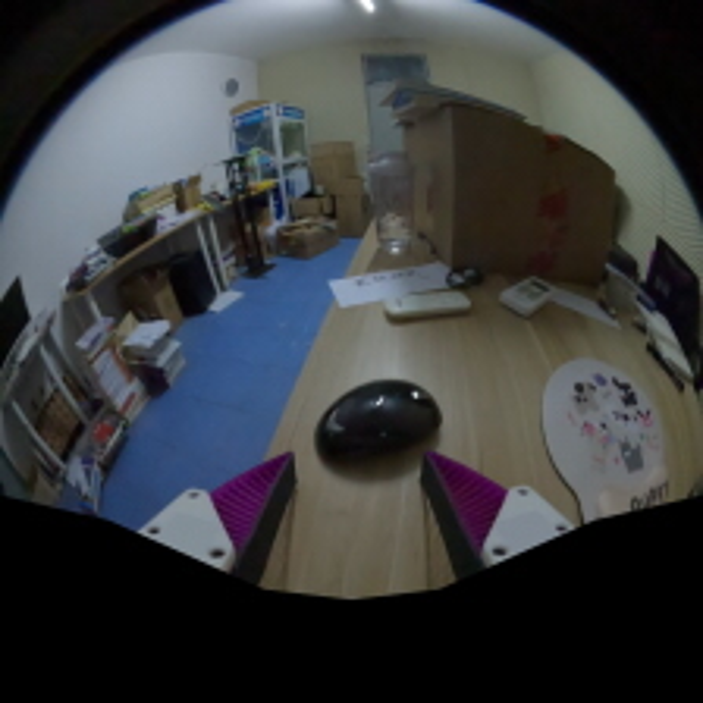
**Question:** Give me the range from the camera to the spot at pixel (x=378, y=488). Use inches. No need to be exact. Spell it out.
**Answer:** Seven inches

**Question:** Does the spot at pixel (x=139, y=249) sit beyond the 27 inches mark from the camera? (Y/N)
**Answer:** Y

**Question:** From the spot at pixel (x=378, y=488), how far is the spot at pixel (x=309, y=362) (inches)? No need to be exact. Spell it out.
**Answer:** Six inches

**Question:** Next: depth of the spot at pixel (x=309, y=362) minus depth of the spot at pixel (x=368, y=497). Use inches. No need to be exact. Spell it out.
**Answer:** Five inches

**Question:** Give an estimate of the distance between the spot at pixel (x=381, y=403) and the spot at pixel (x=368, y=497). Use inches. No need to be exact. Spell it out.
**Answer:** Three inches

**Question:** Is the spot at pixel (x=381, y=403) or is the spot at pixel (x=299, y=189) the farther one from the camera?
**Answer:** The spot at pixel (x=299, y=189)

